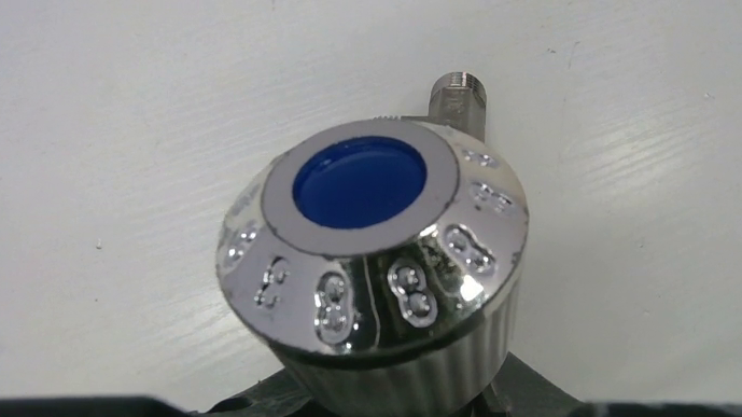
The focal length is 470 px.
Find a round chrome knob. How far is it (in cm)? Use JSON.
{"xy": [373, 239], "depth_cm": 5.8}
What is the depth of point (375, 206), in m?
0.063
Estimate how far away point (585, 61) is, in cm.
18.5
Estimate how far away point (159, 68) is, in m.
0.171
